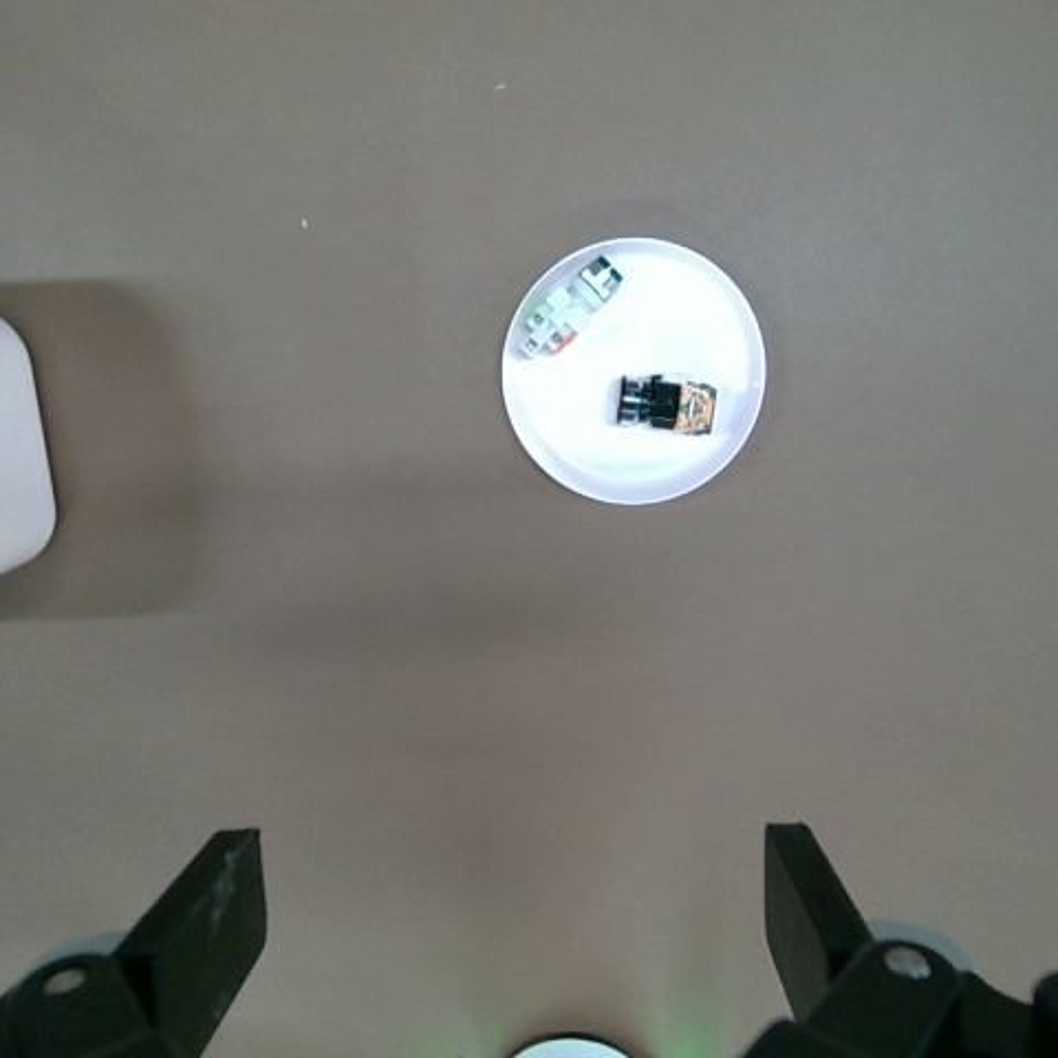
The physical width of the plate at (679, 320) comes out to 18.2 cm.
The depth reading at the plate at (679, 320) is 59.9 cm.
